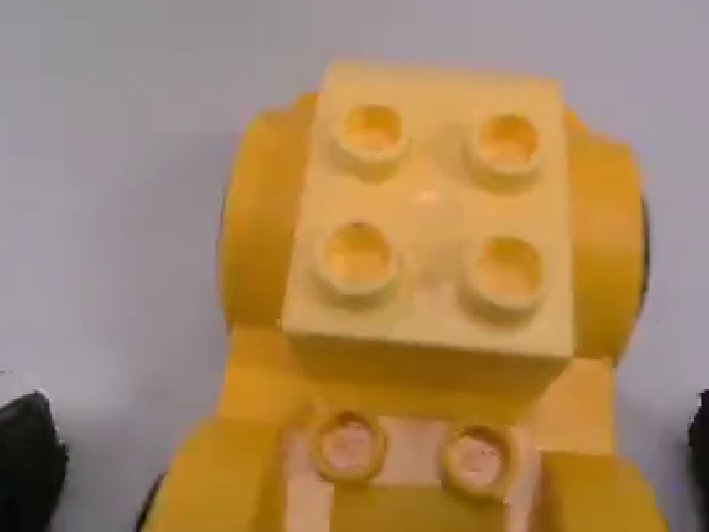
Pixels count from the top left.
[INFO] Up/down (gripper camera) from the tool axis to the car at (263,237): up
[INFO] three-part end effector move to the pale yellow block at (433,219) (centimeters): 1 to the right, 4 up, 0 back
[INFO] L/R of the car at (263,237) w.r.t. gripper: left
